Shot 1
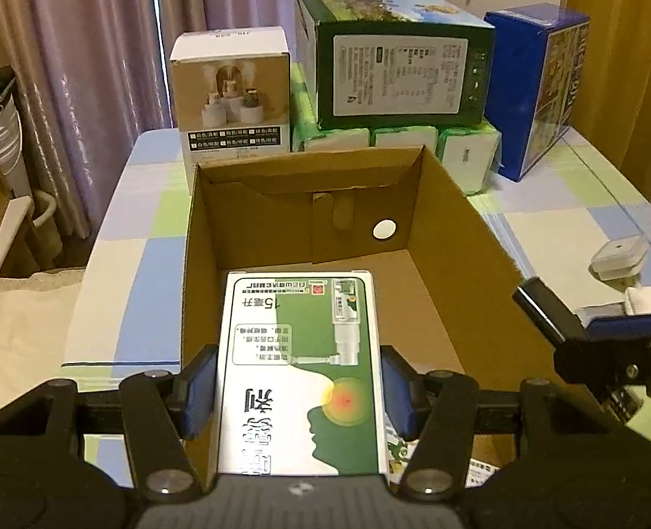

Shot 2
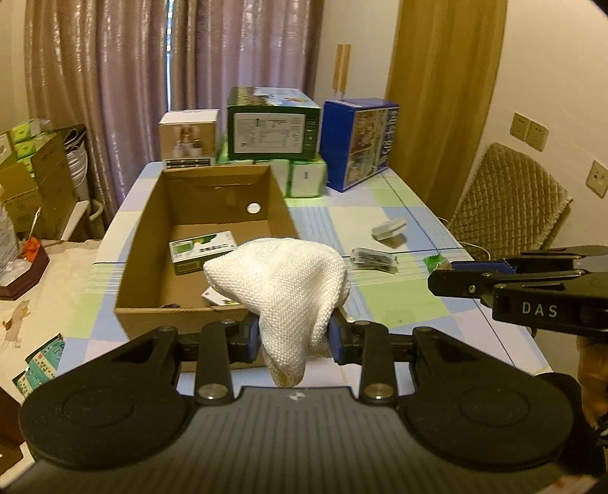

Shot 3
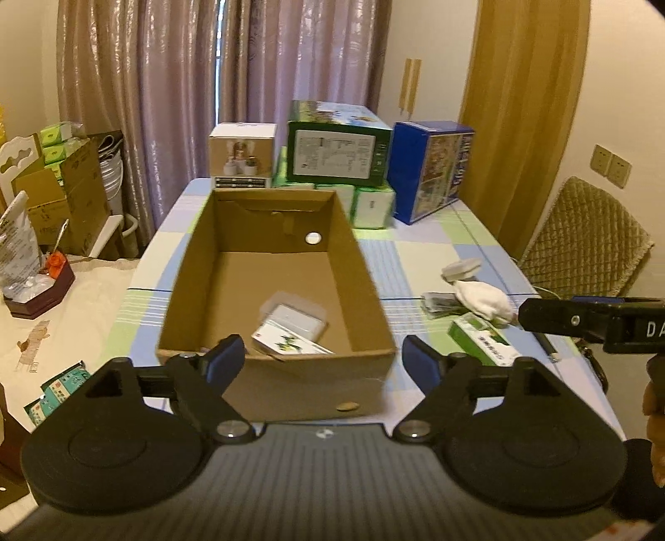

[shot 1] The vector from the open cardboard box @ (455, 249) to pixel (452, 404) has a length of 29.0cm.
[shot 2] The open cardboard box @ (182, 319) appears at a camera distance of 25.3cm.
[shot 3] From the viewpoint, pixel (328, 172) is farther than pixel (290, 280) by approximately 8.3cm.
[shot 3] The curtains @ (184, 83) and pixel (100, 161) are 56.9cm apart.
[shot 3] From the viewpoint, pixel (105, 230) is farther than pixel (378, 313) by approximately 83.5cm.
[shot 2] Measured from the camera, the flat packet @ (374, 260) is 51.3cm away.
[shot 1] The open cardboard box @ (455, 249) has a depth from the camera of 36.5cm.
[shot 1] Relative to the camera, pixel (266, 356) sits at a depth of 14.2cm.
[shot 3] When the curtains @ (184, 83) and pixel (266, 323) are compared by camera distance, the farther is the curtains @ (184, 83).
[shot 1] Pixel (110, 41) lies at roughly 121.9cm from the camera.
